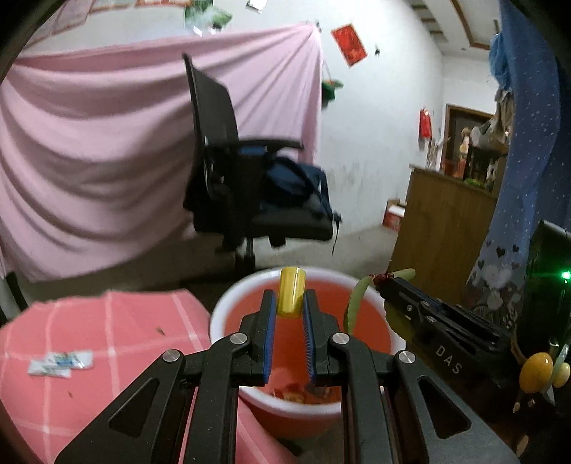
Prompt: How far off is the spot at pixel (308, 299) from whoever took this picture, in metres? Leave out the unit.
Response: 0.106

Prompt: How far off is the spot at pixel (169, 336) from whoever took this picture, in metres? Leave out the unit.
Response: 0.207

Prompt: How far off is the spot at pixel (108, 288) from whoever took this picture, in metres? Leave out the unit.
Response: 0.780

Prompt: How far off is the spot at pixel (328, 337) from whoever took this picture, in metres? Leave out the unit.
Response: 0.077

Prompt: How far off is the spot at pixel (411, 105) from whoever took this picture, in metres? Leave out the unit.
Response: 1.816

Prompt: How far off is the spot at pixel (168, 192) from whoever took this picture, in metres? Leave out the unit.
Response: 0.805

